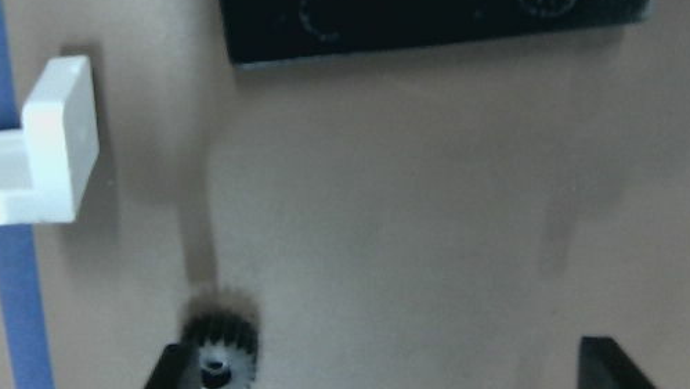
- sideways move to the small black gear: Left: 1.6 inches
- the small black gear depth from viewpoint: 6.4 inches
